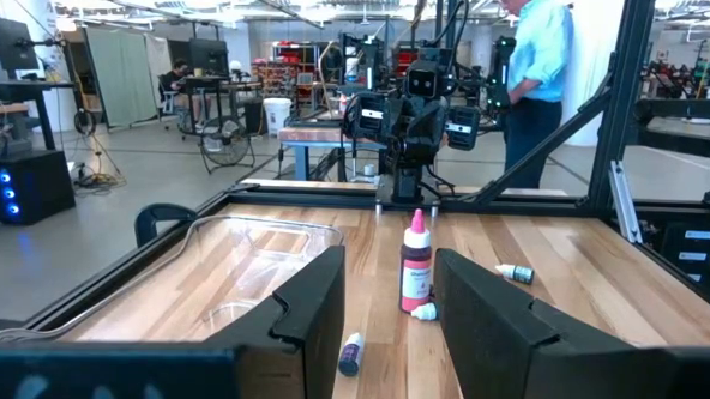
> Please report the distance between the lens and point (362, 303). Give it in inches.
18.2 inches
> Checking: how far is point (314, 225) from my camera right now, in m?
0.690 metres
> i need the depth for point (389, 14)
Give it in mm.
4281 millimetres
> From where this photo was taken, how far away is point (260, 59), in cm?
476.9 centimetres
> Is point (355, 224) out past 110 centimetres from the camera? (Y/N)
N
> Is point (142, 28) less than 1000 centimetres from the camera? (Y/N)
Y
